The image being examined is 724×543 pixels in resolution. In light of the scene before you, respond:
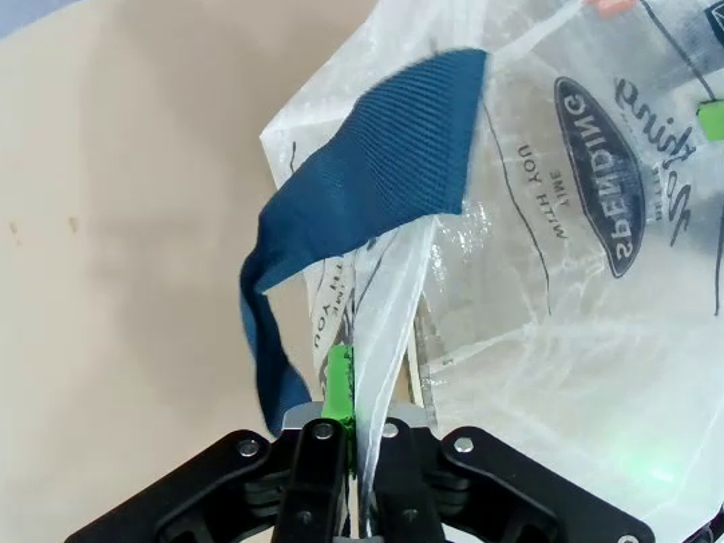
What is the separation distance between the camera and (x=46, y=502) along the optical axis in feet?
1.08

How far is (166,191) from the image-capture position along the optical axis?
374 mm

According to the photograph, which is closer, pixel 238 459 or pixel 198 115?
pixel 238 459

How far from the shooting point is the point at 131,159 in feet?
1.20

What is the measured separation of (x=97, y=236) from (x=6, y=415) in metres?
0.18

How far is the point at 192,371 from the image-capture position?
37.7 centimetres

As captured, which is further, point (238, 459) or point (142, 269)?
point (142, 269)

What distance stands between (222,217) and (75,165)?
0.14 meters

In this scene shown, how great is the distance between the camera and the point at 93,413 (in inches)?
13.80

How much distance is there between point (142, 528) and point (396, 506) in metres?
0.05

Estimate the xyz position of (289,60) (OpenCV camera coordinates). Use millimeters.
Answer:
(-64, -188, 404)

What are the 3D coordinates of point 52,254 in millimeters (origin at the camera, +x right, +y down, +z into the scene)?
(-255, -13, 345)

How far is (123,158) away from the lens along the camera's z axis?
363mm

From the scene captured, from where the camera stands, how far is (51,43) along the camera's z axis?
342 millimetres

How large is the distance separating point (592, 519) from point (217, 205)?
1.190 ft

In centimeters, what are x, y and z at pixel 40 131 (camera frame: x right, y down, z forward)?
(-27.5, -12.0, 34.1)

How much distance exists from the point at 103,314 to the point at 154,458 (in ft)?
0.42

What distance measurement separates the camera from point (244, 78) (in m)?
0.39

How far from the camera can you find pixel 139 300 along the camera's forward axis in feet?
1.20

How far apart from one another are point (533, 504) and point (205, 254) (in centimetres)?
34.3

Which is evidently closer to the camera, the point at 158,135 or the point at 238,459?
the point at 238,459
